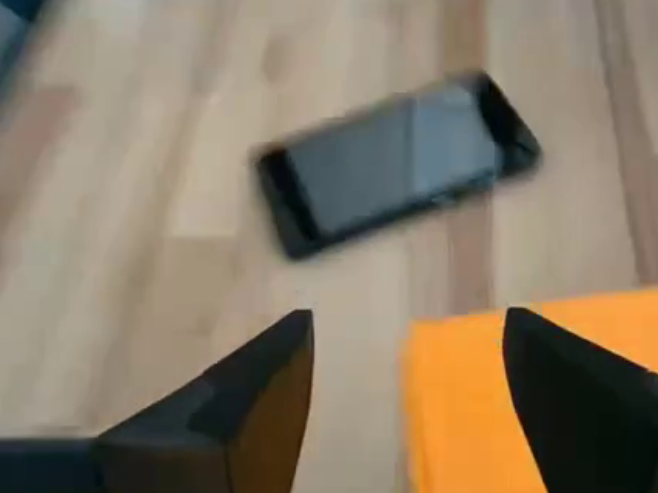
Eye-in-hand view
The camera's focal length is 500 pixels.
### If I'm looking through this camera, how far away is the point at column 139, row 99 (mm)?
332 millimeters

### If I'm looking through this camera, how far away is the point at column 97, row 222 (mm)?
288 millimeters

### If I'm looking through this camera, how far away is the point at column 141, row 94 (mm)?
334 millimeters

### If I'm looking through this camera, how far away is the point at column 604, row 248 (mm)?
235 millimeters

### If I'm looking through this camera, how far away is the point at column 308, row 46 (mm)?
332 millimeters

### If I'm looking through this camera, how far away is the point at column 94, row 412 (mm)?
230 millimeters

